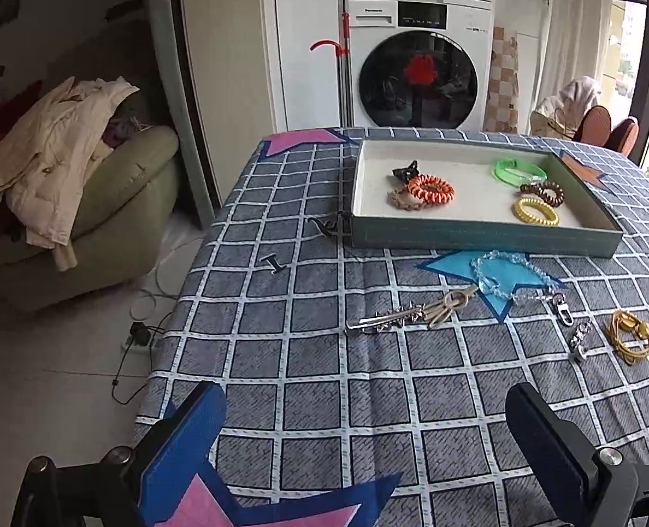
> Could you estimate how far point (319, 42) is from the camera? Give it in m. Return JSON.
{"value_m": 0.947}
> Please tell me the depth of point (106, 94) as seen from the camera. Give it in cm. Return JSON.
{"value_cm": 86.7}
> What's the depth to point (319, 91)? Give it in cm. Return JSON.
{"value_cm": 127.1}
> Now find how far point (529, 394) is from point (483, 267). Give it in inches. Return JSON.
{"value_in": 8.3}
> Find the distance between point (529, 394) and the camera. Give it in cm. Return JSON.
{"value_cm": 8.4}
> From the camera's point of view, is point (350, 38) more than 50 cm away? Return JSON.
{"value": true}
